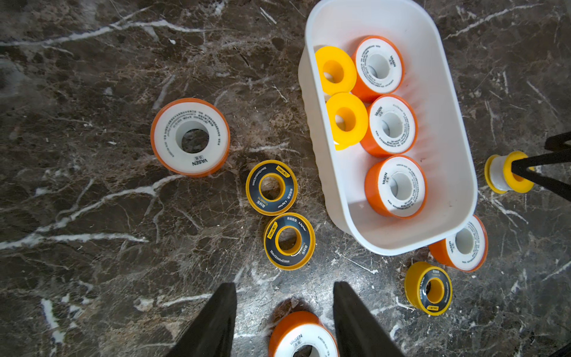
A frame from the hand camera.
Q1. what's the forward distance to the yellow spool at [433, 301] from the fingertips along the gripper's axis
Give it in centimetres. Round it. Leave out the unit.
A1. 9

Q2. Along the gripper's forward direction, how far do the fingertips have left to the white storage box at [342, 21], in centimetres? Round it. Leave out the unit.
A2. 22

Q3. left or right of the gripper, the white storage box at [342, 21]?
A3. right

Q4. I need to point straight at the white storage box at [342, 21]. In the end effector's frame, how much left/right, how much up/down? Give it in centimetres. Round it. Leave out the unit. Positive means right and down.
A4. (+7, -14)

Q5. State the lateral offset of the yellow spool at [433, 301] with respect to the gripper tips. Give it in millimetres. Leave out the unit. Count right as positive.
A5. +185

